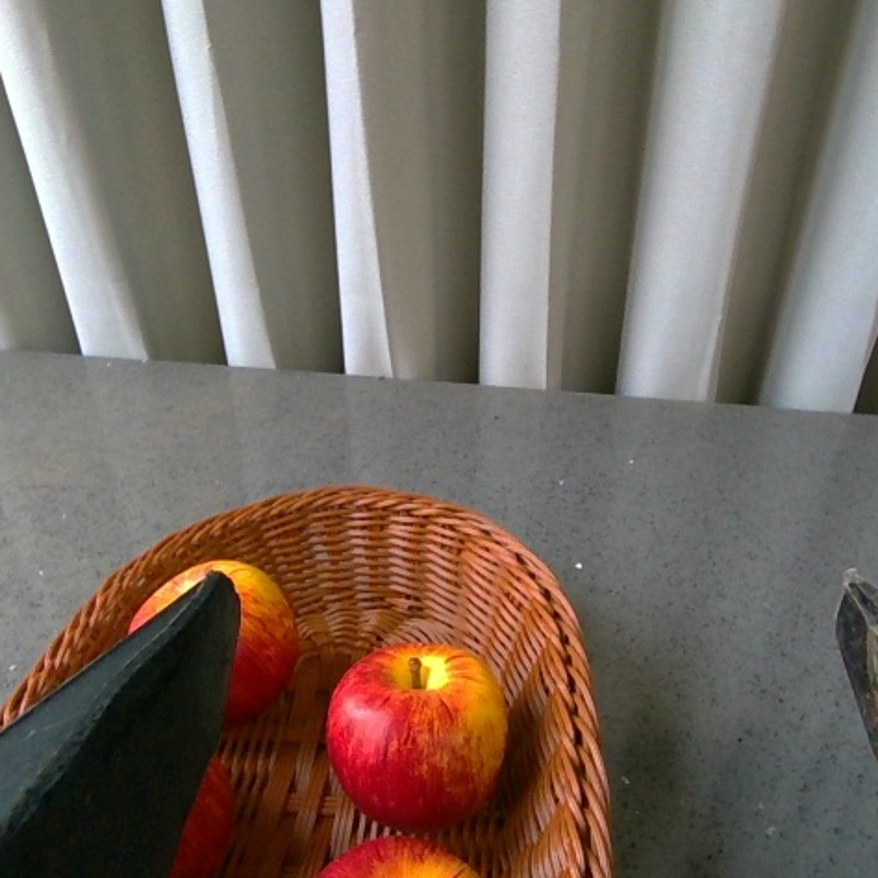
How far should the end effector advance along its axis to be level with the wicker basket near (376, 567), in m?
about 0.246 m
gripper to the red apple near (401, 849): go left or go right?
left
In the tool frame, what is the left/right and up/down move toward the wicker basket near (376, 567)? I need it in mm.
56 mm left / 198 mm down
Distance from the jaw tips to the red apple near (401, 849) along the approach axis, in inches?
about 2.5 in
